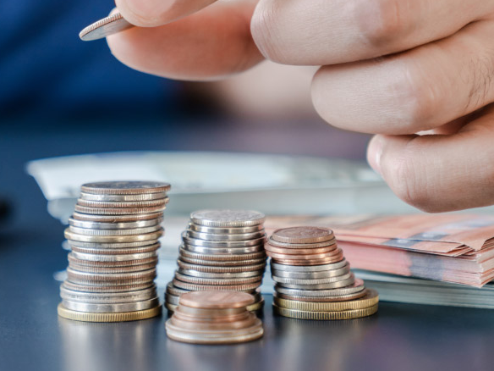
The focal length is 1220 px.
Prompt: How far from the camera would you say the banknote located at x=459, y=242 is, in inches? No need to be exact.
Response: 12

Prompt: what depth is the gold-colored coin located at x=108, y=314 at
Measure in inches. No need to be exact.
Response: 12

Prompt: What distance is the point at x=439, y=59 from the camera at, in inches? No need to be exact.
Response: 14

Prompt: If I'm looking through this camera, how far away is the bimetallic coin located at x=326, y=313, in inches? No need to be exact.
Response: 12

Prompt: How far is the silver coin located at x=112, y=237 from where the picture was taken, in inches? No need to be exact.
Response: 13

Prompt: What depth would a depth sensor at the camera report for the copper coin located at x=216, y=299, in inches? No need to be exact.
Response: 12

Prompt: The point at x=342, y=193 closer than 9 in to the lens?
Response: No

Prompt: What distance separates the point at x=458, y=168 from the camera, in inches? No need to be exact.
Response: 13

